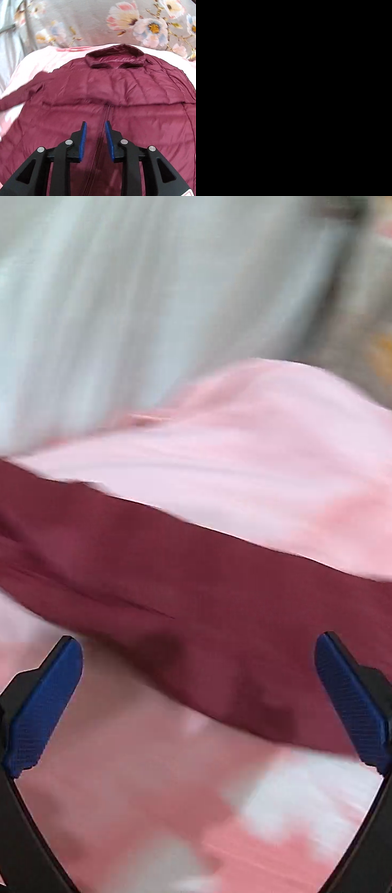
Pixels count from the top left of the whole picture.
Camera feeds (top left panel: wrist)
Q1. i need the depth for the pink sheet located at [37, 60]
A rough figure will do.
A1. 45 centimetres

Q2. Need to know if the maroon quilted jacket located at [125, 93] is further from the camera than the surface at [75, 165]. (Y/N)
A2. Y

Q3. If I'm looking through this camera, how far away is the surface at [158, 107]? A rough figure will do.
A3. 16 centimetres

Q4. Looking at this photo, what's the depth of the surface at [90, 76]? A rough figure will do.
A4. 25 centimetres

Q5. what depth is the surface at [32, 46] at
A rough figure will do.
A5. 52 centimetres

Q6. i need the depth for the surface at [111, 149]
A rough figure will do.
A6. 7 centimetres

